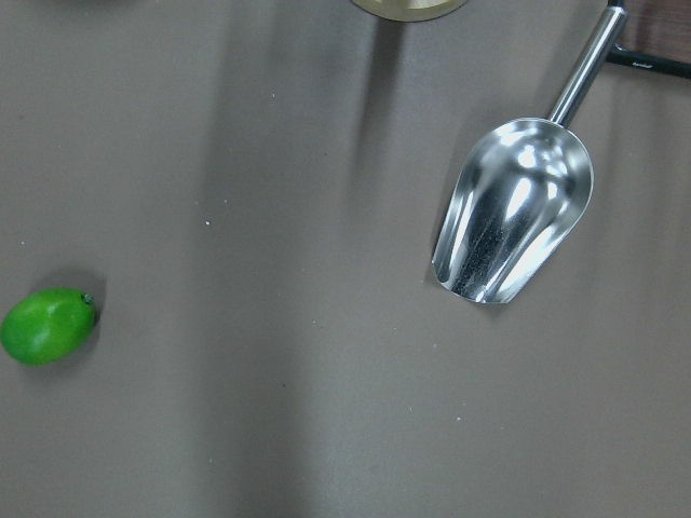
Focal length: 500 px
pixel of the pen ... not in the image
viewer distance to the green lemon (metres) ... 0.37
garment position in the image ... can't see any garment
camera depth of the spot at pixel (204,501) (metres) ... 0.41
